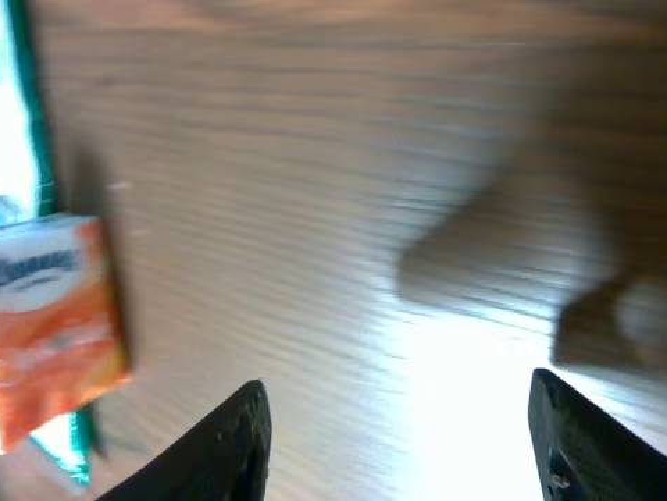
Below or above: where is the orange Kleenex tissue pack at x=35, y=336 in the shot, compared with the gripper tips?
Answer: Above
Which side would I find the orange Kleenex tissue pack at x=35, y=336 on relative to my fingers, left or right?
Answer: Left
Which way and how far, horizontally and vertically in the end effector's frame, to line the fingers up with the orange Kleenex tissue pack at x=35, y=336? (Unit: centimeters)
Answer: Left 12.4 centimeters and down 2.2 centimeters
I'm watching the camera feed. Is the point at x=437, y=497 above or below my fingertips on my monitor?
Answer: Below
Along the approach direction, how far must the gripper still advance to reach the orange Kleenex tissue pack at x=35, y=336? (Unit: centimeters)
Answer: 5.7 centimeters
